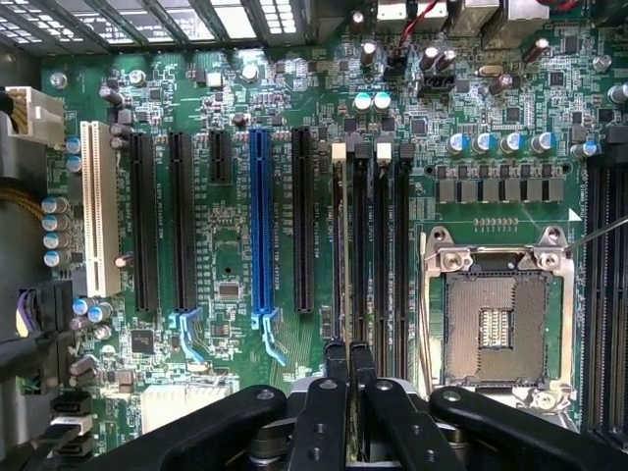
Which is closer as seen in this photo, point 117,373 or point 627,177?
point 627,177

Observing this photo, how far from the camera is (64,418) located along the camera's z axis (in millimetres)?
201

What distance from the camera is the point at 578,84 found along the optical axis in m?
0.185

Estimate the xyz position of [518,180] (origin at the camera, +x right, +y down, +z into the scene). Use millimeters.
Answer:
(99, -29, 184)

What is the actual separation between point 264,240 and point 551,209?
0.467ft

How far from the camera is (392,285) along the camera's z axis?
19.2 cm

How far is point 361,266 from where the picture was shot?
19.2 centimetres

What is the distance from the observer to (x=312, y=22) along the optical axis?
0.174 m

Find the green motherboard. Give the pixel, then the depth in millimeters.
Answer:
(226, 244), 198 millimeters

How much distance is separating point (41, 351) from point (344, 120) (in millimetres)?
166

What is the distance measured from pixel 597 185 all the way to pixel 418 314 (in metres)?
0.106

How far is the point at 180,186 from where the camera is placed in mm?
193

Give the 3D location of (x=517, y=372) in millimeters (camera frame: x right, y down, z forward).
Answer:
(102, 66, 192)

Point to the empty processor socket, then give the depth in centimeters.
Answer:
[495,324], 19.1 centimeters

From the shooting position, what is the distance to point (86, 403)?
0.203 meters

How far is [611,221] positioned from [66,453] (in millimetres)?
300

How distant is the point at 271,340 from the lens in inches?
7.45
